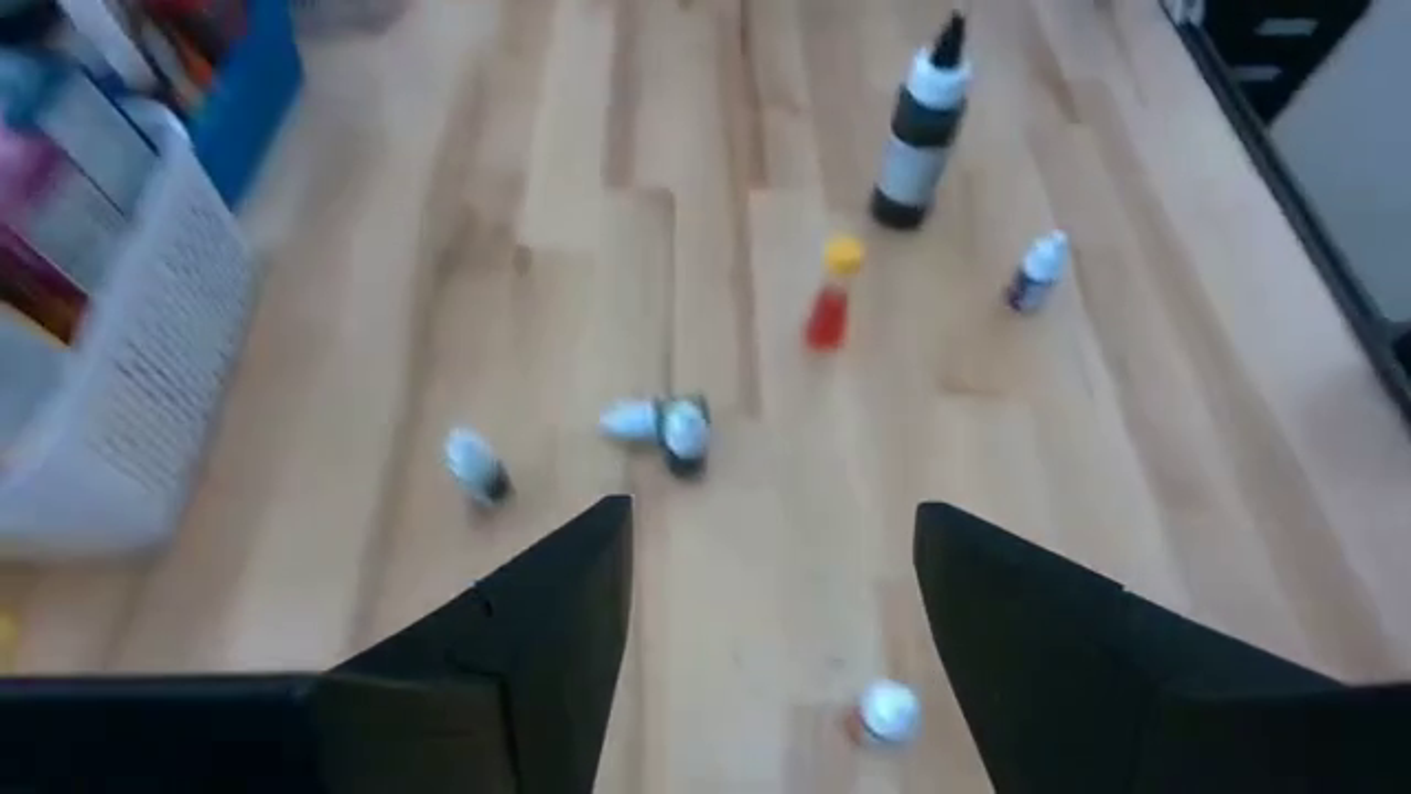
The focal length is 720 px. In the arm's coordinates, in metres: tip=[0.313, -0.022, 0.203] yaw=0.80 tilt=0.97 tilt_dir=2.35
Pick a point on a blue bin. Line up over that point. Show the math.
Blue bin: pixel (252, 95)
Where the gripper would land: (731, 757)
Offset right in the picture: about -0.270 m
Offset up in the picture: about 0.330 m
Picture right, in the arm's axes = (cos(yaw), sin(yaw)) = (cos(0.80), sin(0.80)) = (0.697, 0.717)
Picture up, in the arm's axes = (-sin(yaw), cos(yaw)) = (-0.717, 0.697)
Move = offset right * picture right + offset up * picture up = -0.270 * (0.697, 0.717) + 0.330 * (-0.717, 0.697) = (-0.425, 0.036) m
New position = tip + move = (0.313, -0.022) + (-0.425, 0.036) = (-0.112, 0.014) m
Length of the move = sqrt((-0.425)^2 + 0.036^2) = 0.427 m
Lined up before the move (within 0.02 m)? 0.427 >= 0.02, so no
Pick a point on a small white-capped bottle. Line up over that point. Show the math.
Small white-capped bottle: pixel (1050, 252)
Where the gripper would land: (731, 757)
Offset right in the picture: about 0.158 m
Offset up in the picture: about 0.213 m
Picture right, in the arm's axes = (cos(yaw), sin(yaw)) = (cos(0.80), sin(0.80)) = (0.697, 0.717)
Picture up, in the arm's axes = (-sin(yaw), cos(yaw)) = (-0.717, 0.697)
Move = offset right * picture right + offset up * picture up = 0.158 * (0.697, 0.717) + 0.213 * (-0.717, 0.697) = (-0.043, 0.262) m
New position = tip + move = (0.313, -0.022) + (-0.043, 0.262) = (0.270, 0.240) m
Length of the move = sqrt((-0.043)^2 + 0.262^2) = 0.266 m
Lined up before the move (within 0.02 m)? 0.266 >= 0.02, so no
